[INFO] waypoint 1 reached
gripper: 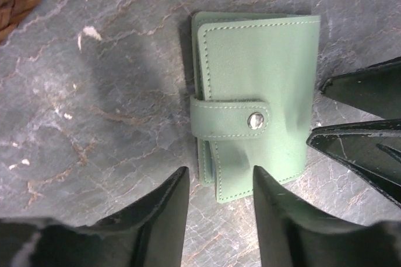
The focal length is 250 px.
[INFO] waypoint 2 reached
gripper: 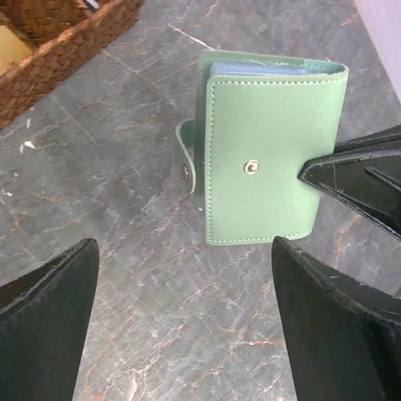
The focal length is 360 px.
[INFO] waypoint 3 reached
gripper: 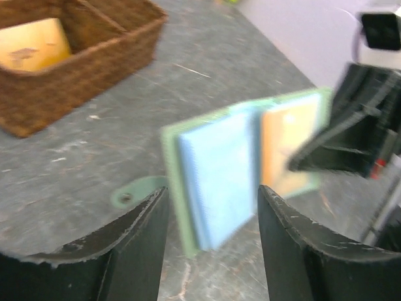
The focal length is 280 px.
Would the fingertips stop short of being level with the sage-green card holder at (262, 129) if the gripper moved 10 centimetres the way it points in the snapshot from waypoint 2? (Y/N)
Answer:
N
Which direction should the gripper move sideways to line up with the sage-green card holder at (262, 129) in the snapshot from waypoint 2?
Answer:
right
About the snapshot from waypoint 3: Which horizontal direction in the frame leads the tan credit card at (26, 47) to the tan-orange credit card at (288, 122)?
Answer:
right
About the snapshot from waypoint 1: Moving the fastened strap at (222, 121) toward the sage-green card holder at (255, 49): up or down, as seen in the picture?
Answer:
up
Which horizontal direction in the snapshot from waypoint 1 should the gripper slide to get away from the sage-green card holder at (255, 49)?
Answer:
left
